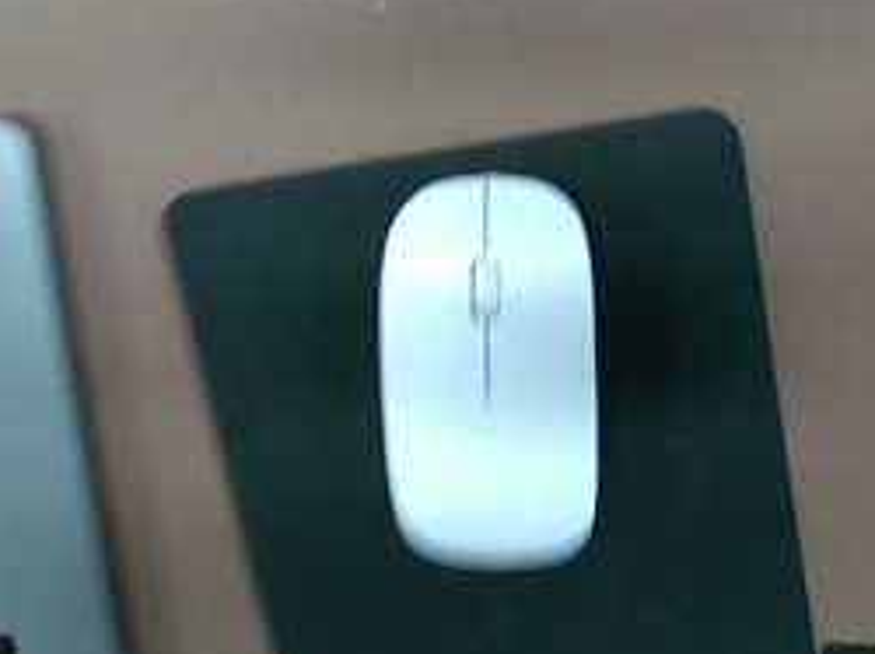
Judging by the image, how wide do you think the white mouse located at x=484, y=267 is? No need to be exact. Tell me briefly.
Looks like 56 mm.
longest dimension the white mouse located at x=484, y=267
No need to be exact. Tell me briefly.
Probably 112 mm.
